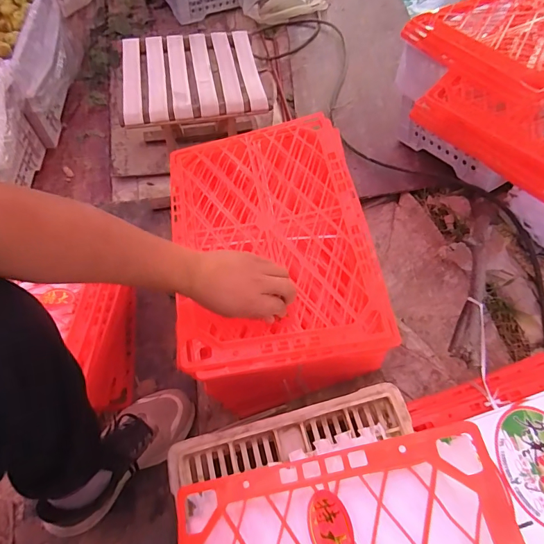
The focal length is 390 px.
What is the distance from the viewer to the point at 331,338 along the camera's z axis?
53.0 centimetres

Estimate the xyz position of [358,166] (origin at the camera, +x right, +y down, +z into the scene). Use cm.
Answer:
(21.7, -26.6, 98.1)

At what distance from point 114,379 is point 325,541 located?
0.546 meters

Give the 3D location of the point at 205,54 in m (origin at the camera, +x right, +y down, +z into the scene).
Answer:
(-0.149, -0.489, 0.878)

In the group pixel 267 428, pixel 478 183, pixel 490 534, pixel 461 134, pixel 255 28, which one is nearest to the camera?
pixel 490 534

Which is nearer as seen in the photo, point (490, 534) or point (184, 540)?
point (490, 534)

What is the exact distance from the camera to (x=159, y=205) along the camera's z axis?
0.969 meters

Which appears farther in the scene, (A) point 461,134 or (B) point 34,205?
(A) point 461,134

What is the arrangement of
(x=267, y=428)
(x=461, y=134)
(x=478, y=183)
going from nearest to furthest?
1. (x=267, y=428)
2. (x=461, y=134)
3. (x=478, y=183)

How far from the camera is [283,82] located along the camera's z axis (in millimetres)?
1241

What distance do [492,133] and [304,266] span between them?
1.139ft

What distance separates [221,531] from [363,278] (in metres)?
0.358

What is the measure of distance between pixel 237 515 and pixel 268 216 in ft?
1.335

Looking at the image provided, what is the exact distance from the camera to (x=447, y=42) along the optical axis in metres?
0.633

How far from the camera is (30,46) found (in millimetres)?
1017

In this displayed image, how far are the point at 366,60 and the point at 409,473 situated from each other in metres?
1.171

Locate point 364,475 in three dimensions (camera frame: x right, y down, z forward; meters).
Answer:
(0.082, 0.180, 0.345)

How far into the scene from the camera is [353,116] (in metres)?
1.053

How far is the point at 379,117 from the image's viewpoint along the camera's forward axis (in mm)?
1017

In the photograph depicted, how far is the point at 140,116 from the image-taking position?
0.763 m

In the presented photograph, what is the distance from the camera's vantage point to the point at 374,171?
3.144 feet

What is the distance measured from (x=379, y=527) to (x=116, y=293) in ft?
1.886

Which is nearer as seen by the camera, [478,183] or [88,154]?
[478,183]
